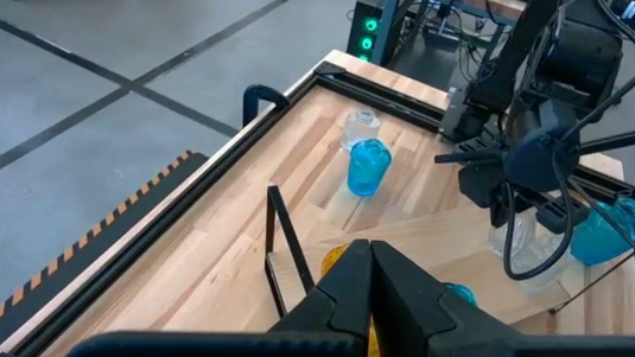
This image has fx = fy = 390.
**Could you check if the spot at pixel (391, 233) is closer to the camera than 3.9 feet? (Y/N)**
Y

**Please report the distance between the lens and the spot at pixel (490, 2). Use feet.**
5.1 feet

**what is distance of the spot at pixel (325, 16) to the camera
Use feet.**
10.7 feet

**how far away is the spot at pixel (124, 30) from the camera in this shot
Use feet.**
8.7 feet

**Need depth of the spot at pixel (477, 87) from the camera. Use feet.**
2.4 feet

